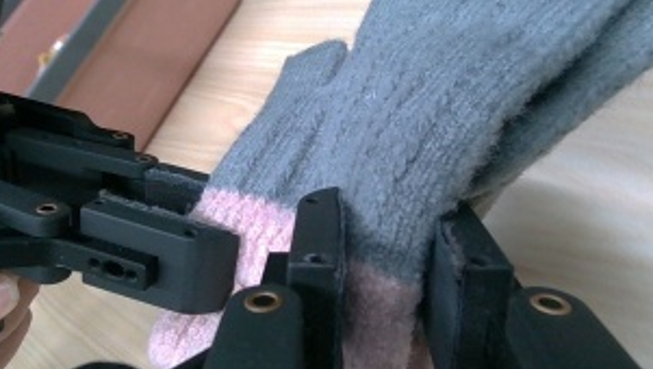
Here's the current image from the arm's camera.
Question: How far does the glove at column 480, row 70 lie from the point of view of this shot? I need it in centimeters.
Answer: Approximately 9.5 cm

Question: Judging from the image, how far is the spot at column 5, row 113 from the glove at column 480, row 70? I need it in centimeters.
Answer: Approximately 15.3 cm

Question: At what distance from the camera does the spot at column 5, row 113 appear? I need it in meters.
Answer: Approximately 0.159 m

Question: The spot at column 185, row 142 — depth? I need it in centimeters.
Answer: Approximately 33.9 cm

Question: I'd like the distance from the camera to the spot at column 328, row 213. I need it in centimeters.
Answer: Approximately 9.0 cm

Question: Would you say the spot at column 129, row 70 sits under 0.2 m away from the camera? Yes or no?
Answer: No

